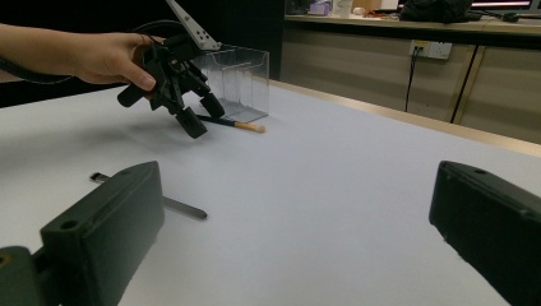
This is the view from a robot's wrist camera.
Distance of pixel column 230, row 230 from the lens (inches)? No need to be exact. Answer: 9 in
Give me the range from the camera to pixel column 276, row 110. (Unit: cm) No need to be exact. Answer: 48 cm
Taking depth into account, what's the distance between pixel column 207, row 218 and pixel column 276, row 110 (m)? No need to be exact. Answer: 0.27 m
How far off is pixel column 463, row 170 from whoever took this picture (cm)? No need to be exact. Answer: 8 cm
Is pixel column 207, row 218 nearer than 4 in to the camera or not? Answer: no
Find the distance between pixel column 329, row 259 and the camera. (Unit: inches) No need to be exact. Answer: 8 in
